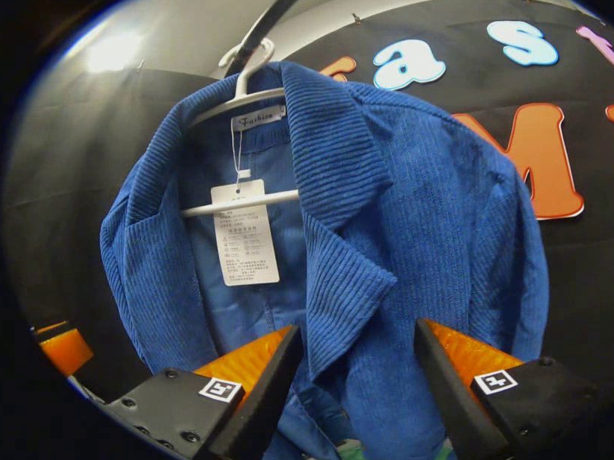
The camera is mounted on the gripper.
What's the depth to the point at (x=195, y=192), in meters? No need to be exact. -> It's 0.19 m away.
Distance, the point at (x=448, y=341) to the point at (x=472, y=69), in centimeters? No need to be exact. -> My estimate is 72 cm.
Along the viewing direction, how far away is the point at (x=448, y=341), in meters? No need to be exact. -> 0.10 m or so.
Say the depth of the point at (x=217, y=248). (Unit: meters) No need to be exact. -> Its depth is about 0.20 m.
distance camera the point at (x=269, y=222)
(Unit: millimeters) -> Its depth is about 185 mm.
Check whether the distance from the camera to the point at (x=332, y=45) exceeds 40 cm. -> yes
